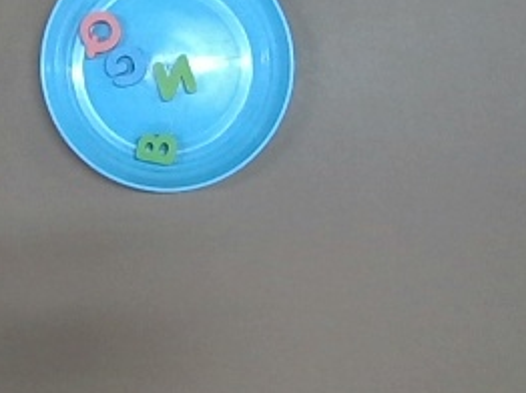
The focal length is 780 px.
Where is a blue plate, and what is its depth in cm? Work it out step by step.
Pixel: (167, 51)
Edges: (41, 65), (292, 65)
Span in pixels = 292 - 41 = 251 px
True span: about 19.7 cm
Distance = focal length * true span / span in pixels = 780 * 19.7 / 251 = 61.2 cm
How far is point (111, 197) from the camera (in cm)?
63.4
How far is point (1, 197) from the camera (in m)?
0.635
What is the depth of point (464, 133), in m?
0.632
